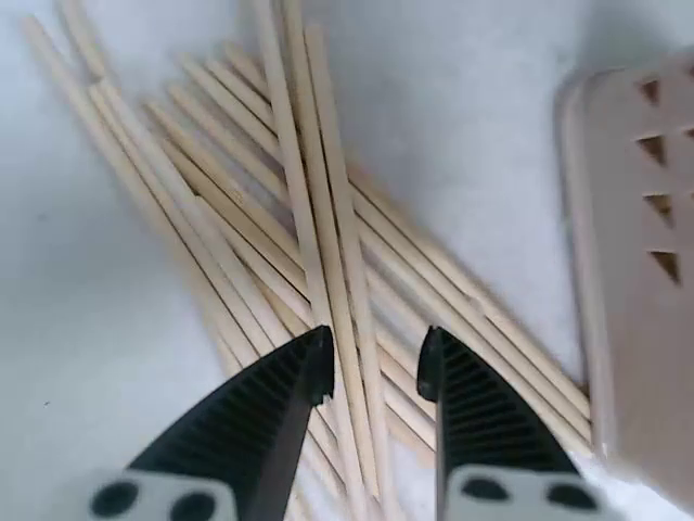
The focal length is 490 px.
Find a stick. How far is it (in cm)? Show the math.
Position in the image: (234, 109)
Endpoints: (181, 55), (280, 154)
Apparent size = √((280 - 181)² + (154 - 55)²) = 140 px
Real size ≈ 4.1 cm
Depth = focal length × real size / apparent size = 490 × 4.1 / 140 = 14.3 cm
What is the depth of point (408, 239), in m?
0.164
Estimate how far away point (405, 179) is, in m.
0.163
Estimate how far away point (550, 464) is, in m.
0.081
